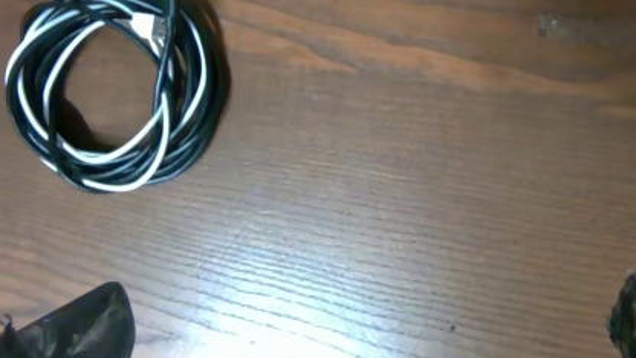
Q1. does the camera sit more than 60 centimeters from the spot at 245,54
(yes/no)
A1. No.

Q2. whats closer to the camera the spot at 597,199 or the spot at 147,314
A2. The spot at 597,199.

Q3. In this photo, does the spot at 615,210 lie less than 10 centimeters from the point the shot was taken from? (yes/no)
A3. No.

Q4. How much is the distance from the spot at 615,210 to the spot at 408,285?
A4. 12.4 centimeters.

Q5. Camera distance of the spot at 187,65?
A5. 29.8 centimeters.

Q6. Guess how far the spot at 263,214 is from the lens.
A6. 30.8 centimeters.

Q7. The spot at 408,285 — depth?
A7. 29.1 centimeters.

